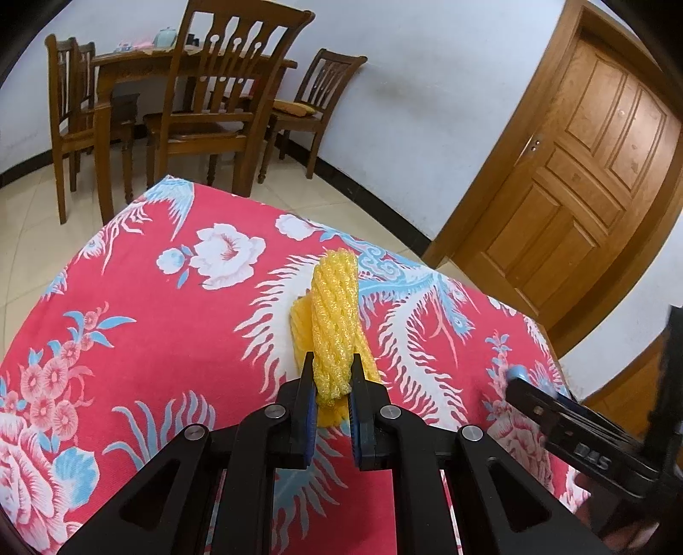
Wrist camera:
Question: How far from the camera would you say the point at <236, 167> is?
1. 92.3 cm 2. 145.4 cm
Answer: 1. 92.3 cm

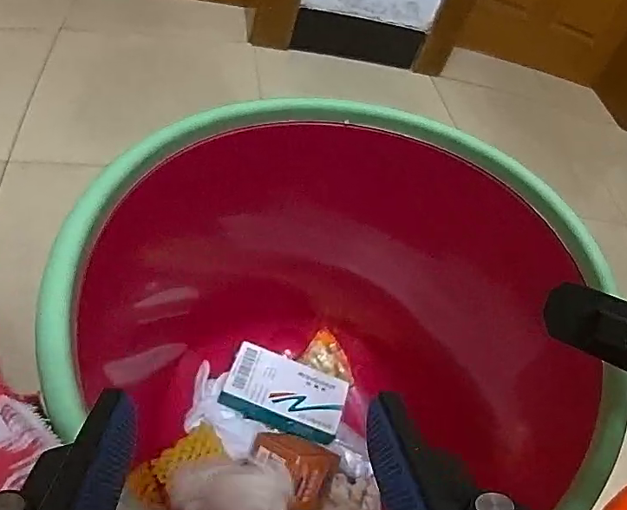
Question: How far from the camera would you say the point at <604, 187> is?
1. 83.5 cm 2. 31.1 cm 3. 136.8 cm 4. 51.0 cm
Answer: 3. 136.8 cm

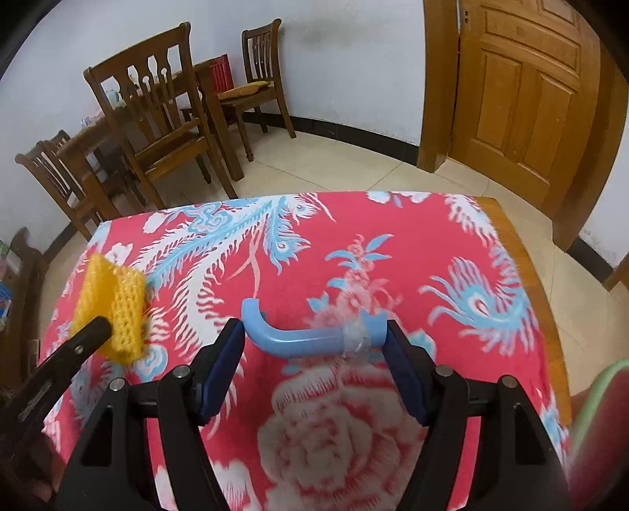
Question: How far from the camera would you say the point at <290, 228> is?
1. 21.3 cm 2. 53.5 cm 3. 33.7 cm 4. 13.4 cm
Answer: 1. 21.3 cm

